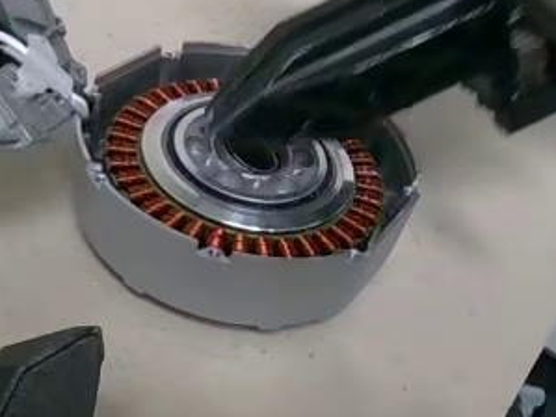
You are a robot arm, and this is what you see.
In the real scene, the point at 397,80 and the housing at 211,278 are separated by 2.5 inches, point to point.
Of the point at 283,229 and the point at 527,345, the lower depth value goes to the point at 283,229.
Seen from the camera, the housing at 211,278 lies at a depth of 6.6 inches.
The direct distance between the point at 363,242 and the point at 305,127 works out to 1.2 inches.
